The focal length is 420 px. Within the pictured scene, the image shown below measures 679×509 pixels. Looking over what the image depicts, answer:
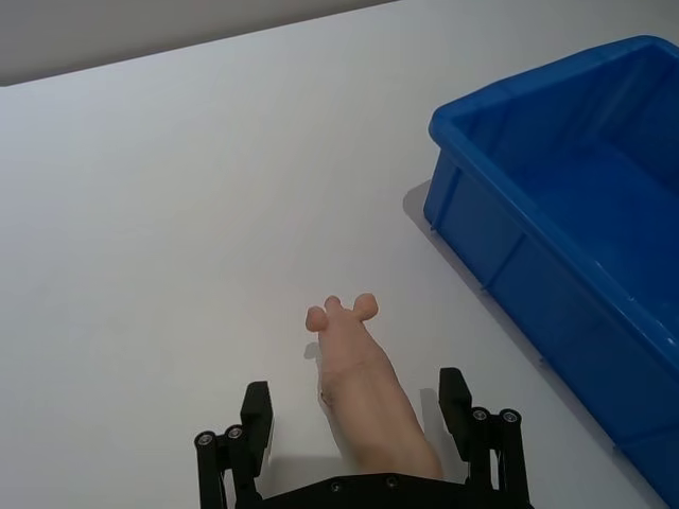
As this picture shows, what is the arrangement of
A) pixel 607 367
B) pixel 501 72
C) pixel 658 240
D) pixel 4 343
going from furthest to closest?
1. pixel 501 72
2. pixel 658 240
3. pixel 4 343
4. pixel 607 367

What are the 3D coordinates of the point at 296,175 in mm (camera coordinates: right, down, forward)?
(-29, -47, 269)

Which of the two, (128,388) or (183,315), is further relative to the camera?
(183,315)

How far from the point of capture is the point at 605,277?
15.3cm

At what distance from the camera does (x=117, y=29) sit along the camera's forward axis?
310mm

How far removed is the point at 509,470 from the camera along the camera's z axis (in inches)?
5.48

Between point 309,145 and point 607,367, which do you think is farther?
point 309,145

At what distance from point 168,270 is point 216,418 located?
0.083 metres

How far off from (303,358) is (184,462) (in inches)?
2.64

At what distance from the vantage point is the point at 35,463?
170 millimetres

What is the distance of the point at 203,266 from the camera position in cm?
22.7

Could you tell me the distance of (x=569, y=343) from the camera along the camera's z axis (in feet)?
0.616

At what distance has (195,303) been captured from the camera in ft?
0.705

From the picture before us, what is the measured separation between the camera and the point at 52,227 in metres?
0.231

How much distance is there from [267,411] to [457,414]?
0.074 m

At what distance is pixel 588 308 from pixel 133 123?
0.937 ft

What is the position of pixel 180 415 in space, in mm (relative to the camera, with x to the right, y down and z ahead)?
(-72, 74, 185)
